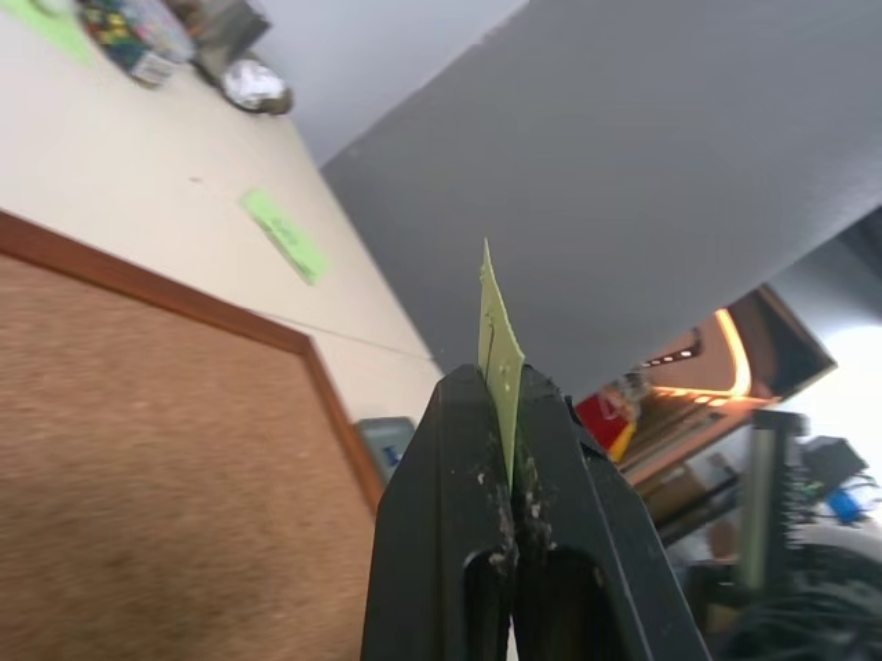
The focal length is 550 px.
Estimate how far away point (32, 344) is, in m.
0.153
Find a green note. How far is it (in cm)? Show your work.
Position in the image: (273, 221)
Edge pixels: (248, 192), (321, 274)
Apparent size = sqrt((321 - 248)^2 + (274 - 192)^2) = 110 px
Actual size ≈ 8.7 cm
Distance from the camera = focal length * actual size / apparent size = 550 * 8.7 / 110 = 43.5 cm
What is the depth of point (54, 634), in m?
0.115
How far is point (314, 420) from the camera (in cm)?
26.8
